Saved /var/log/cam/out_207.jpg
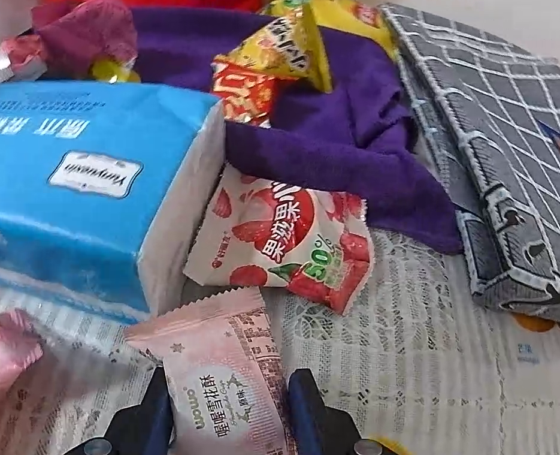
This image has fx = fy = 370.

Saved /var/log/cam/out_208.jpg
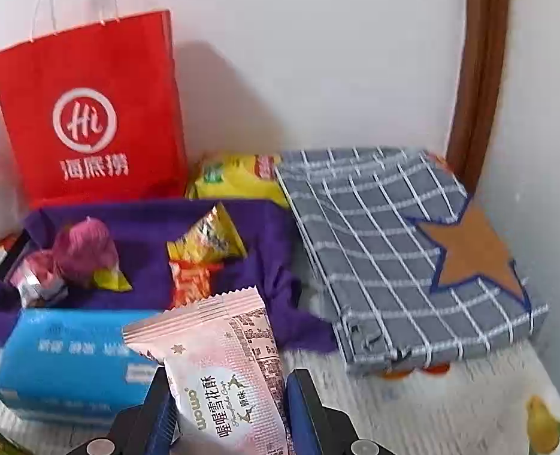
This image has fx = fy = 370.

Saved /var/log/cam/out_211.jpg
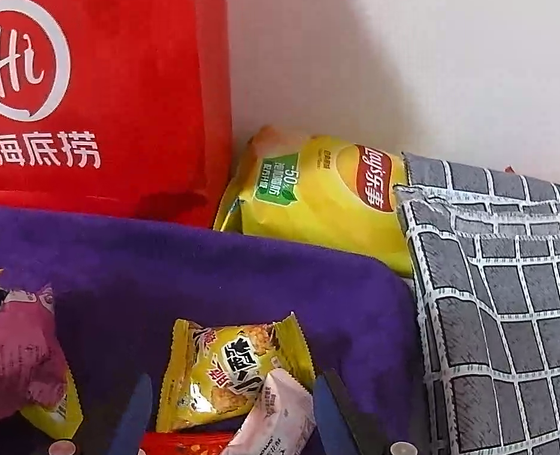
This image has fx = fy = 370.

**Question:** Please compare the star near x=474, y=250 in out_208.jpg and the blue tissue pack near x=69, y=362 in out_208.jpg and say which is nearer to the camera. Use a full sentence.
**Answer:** Checking the star near x=474, y=250 in out_208.jpg against the blue tissue pack near x=69, y=362 in out_208.jpg, the one with less depth is the blue tissue pack.

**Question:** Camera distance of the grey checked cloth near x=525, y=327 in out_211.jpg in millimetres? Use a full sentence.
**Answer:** The grey checked cloth near x=525, y=327 in out_211.jpg sits 209 millimetres from the camera.

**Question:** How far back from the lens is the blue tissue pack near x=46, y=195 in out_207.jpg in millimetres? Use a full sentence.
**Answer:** The estimated depth of the blue tissue pack near x=46, y=195 in out_207.jpg from the camera is 92 millimetres.

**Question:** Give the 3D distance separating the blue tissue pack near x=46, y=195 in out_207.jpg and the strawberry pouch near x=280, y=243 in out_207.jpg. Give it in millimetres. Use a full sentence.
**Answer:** The segment joining the blue tissue pack near x=46, y=195 in out_207.jpg and the strawberry pouch near x=280, y=243 in out_207.jpg has a length of 83 millimetres.

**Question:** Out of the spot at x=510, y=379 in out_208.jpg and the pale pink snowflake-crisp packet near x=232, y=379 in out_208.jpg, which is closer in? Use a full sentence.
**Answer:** For the spot at x=510, y=379 in out_208.jpg versus the pale pink snowflake-crisp packet near x=232, y=379 in out_208.jpg, closer to the camera is the pale pink snowflake-crisp packet near x=232, y=379 in out_208.jpg.

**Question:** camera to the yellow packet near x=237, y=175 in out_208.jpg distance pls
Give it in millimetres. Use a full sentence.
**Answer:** The yellow packet near x=237, y=175 in out_208.jpg lies at roughly 501 millimetres from the camera.

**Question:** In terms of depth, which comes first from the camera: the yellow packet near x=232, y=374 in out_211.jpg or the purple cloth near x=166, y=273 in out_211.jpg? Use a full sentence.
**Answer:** Between the yellow packet near x=232, y=374 in out_211.jpg and the purple cloth near x=166, y=273 in out_211.jpg, the one that comes first in depth is the yellow packet.

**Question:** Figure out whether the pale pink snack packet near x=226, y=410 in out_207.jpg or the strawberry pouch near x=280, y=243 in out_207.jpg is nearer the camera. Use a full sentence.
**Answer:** Measured from the camera, the closer of the strawberry pouch near x=280, y=243 in out_207.jpg and the pale pink snack packet near x=226, y=410 in out_207.jpg is the pale pink snack packet.

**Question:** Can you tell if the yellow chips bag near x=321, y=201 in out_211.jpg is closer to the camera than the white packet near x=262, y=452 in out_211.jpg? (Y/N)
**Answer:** N.

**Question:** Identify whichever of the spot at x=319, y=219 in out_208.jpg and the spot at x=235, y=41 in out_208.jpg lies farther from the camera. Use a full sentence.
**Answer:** Of the spot at x=319, y=219 in out_208.jpg and the spot at x=235, y=41 in out_208.jpg, the more distant from the viewpoint is the spot at x=235, y=41 in out_208.jpg.

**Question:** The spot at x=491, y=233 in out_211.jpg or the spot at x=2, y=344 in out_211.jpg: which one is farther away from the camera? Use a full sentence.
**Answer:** Of the pair the spot at x=491, y=233 in out_211.jpg and the spot at x=2, y=344 in out_211.jpg, the one farther out is the spot at x=491, y=233 in out_211.jpg.

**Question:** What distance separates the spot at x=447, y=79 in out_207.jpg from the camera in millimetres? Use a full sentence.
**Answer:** The spot at x=447, y=79 in out_207.jpg appears at a camera distance of 212 millimetres.

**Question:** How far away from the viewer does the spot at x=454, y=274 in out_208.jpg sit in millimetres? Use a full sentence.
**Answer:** Looking through the camera, the spot at x=454, y=274 in out_208.jpg is about 387 millimetres away.

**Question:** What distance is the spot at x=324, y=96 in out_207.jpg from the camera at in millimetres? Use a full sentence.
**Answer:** The estimated depth of the spot at x=324, y=96 in out_207.jpg from the camera is 260 millimetres.

